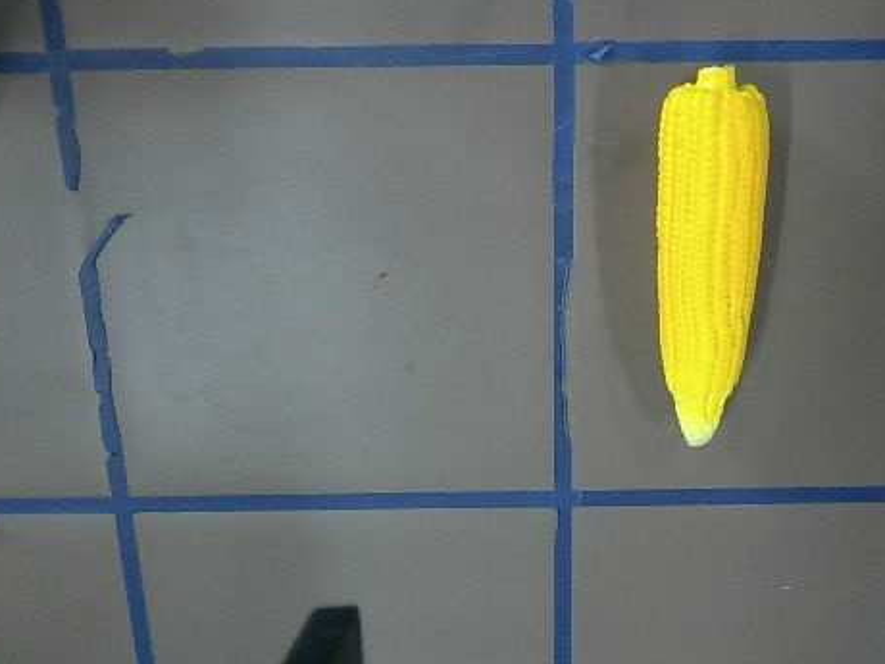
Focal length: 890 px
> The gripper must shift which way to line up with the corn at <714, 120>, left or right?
right
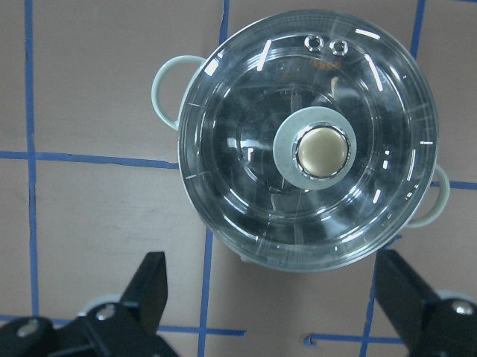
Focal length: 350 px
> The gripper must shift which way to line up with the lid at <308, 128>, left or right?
right
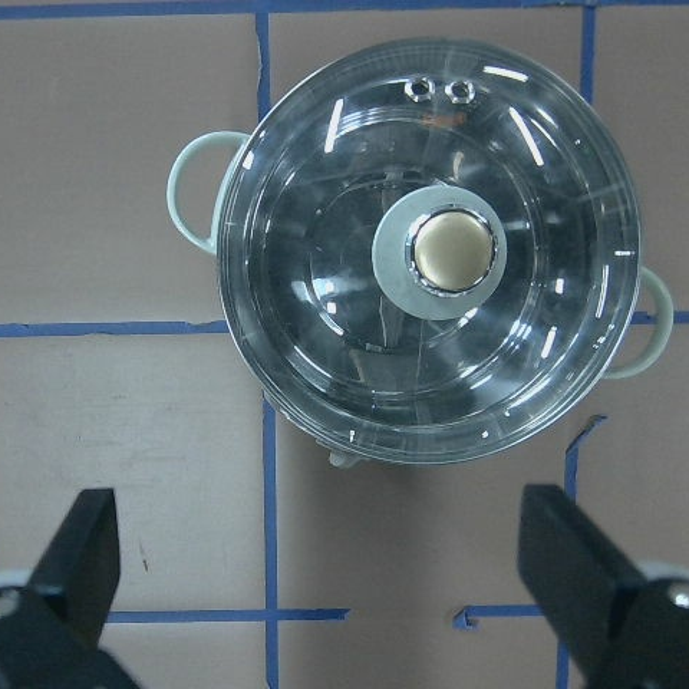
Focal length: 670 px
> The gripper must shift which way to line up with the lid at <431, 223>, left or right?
right
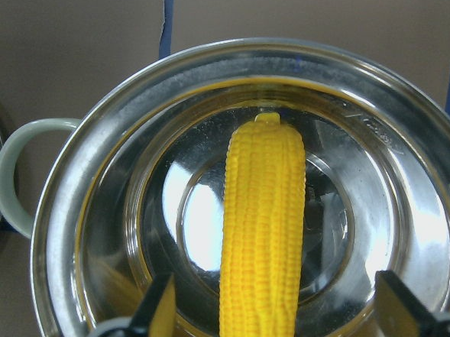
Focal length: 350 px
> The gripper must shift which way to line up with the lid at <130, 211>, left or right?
left
